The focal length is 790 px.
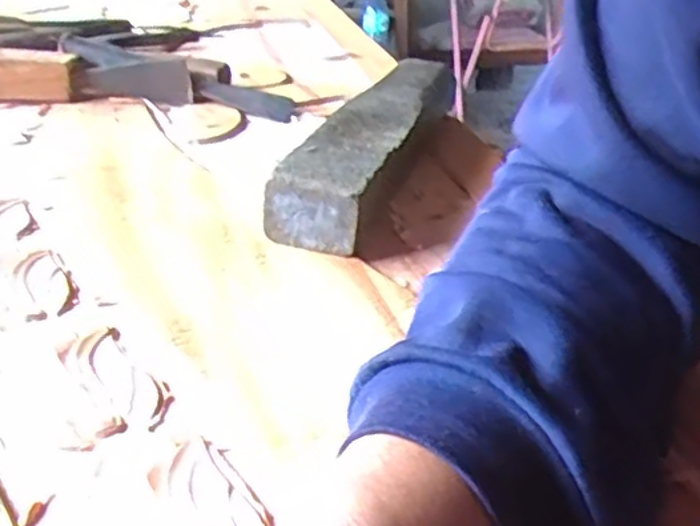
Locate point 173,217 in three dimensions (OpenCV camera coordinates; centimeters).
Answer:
(-10.4, -2.7, 46.8)

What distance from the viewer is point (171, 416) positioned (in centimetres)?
32.1

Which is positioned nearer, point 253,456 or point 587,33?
point 587,33

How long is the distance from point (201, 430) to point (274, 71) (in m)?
0.488

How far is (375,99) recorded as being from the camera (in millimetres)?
553

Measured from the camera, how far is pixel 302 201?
42.9 cm

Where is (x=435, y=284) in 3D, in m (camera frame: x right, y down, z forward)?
(0.030, 0.008, 0.281)

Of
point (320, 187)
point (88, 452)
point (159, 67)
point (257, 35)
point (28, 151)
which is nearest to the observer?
point (88, 452)

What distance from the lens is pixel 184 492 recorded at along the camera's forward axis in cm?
28.7

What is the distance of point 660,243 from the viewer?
28.1 cm

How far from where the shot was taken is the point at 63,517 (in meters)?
0.276

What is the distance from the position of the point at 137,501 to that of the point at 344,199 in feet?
0.652

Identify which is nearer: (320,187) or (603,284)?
(603,284)

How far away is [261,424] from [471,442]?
127mm

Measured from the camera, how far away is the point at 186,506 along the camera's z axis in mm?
281

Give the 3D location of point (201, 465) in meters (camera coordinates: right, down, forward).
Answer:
(-0.056, 0.077, 0.299)

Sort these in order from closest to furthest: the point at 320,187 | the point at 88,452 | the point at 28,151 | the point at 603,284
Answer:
1. the point at 603,284
2. the point at 88,452
3. the point at 320,187
4. the point at 28,151

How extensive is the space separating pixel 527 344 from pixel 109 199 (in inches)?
12.49

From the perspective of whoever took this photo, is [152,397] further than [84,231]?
No

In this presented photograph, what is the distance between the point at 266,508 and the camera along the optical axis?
28.4 cm

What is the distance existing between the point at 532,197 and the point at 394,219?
0.203 m

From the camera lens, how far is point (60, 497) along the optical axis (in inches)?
11.15

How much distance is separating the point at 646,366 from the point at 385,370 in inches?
3.52
